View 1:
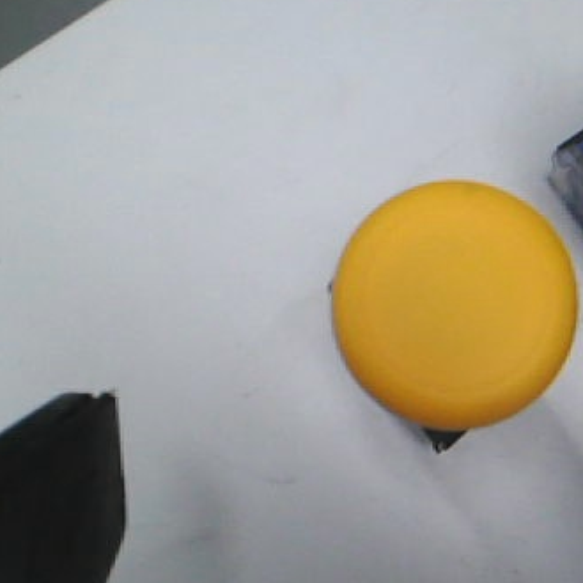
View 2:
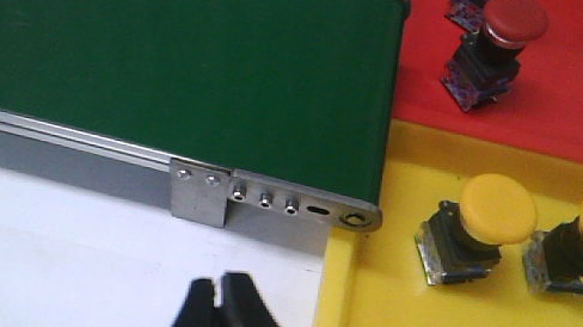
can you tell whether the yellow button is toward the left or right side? right
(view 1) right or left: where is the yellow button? right
